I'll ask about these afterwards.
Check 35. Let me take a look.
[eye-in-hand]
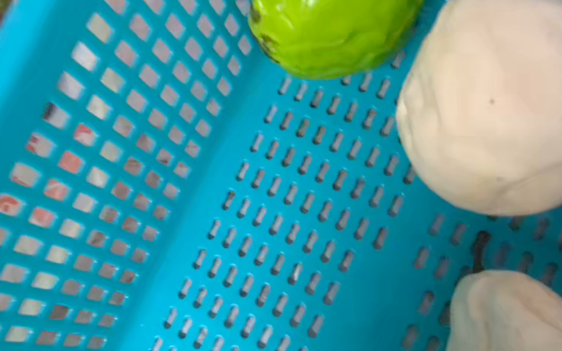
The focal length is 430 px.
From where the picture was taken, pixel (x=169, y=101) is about 19 cm away.
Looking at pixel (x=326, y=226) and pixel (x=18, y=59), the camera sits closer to pixel (x=18, y=59).
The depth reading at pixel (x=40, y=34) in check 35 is 13 cm.
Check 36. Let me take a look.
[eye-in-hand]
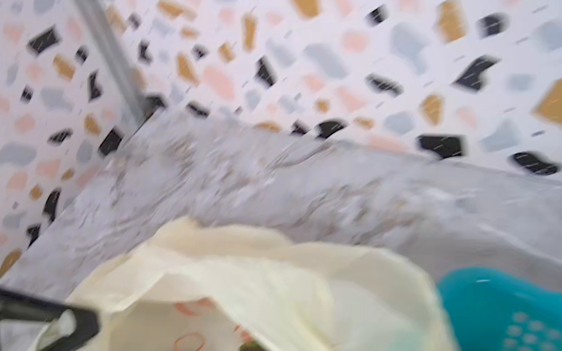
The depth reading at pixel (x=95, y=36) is 72 cm.
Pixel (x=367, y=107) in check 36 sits 59 cm from the camera.
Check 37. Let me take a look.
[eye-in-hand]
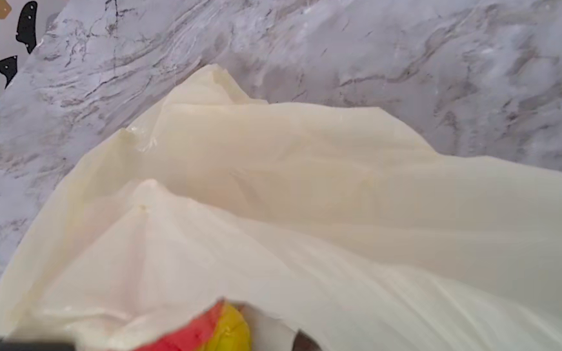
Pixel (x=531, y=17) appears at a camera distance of 34 cm.
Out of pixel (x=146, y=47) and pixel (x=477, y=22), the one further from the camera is pixel (x=146, y=47).
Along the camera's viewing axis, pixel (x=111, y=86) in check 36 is 76 cm out.
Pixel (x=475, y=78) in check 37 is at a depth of 33 cm.
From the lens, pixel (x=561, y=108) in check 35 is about 14 cm away.
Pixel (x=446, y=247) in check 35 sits 19 cm from the camera.
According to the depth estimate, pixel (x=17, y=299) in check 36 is 24 cm from the camera.
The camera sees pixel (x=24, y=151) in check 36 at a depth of 65 cm.
